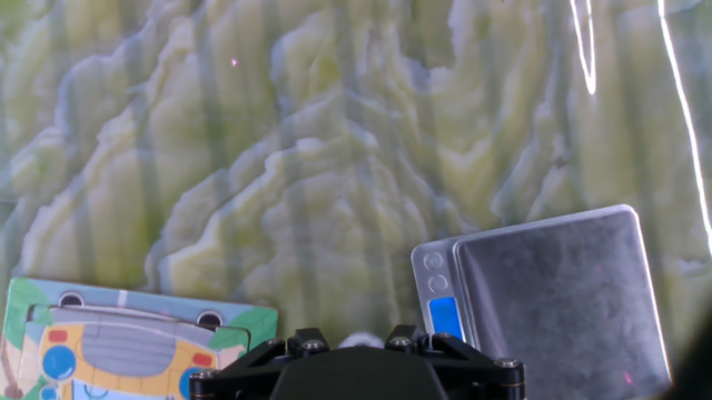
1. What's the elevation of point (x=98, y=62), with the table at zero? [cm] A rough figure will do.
Around 0 centimeters.
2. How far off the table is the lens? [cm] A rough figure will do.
Around 28 centimeters.
